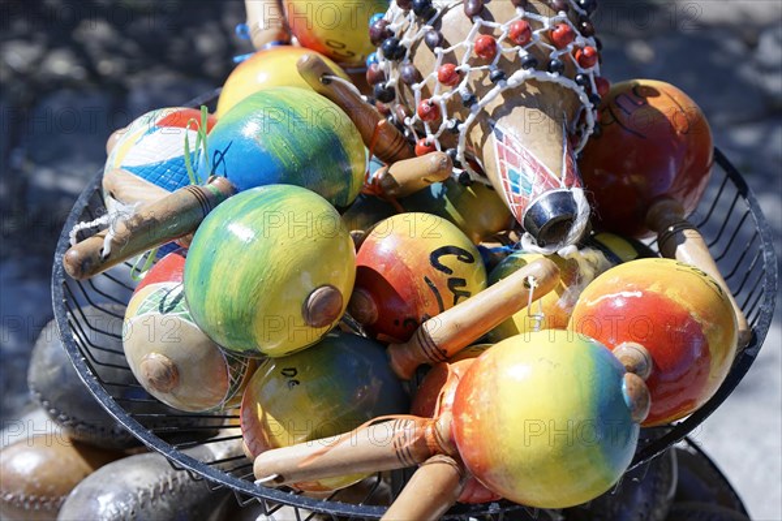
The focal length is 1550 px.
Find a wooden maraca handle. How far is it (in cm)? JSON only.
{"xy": [355, 451], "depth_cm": 70.0}
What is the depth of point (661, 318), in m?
0.725
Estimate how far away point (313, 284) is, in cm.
72.7
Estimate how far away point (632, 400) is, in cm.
67.9
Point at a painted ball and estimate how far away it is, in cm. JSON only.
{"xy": [545, 420], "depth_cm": 67.1}
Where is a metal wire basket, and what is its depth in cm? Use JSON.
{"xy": [235, 473], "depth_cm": 88.4}
